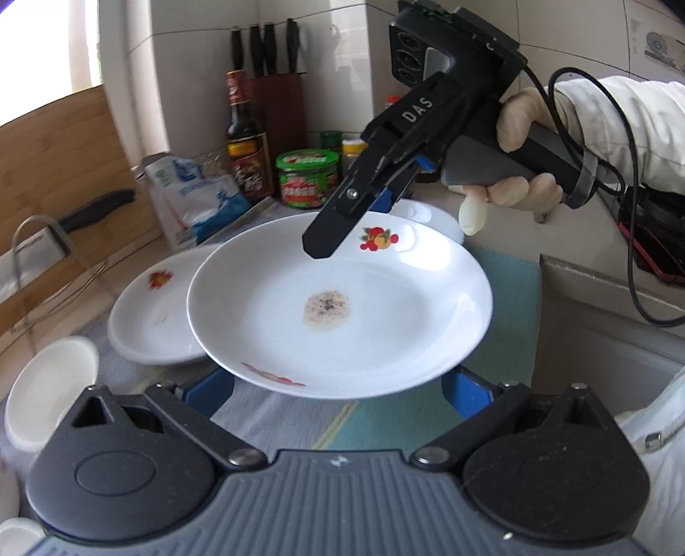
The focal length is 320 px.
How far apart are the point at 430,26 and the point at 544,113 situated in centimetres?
9.5

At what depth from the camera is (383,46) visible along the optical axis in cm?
44.0

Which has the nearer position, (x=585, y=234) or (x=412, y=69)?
(x=412, y=69)

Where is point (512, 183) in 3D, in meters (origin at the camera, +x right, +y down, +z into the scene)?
(0.108, -0.066, 0.172)

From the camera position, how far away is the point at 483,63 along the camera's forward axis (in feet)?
0.454

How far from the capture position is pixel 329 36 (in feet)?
1.436

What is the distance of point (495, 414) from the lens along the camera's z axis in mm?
74

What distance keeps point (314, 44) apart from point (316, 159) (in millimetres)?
244

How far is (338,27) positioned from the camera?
0.419 meters

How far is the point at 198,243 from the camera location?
435 millimetres

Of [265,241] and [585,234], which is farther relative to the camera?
[585,234]

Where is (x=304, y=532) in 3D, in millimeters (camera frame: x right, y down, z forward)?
(-6, 41, 41)

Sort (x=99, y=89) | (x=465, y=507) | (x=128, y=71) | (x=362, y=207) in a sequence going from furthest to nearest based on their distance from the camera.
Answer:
(x=128, y=71), (x=99, y=89), (x=362, y=207), (x=465, y=507)

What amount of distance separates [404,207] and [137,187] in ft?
1.205

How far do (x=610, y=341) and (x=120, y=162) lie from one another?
30.10 inches

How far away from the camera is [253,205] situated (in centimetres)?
51.9

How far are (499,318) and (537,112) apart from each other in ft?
0.587

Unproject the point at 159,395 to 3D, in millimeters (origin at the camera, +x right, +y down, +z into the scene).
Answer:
(-55, 33, 82)

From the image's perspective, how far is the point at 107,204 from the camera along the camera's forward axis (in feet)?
1.038

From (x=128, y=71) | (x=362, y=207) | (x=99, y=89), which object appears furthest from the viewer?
(x=128, y=71)

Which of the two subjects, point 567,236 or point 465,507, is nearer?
point 465,507

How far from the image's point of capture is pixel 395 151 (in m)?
0.132

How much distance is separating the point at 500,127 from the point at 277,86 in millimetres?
449
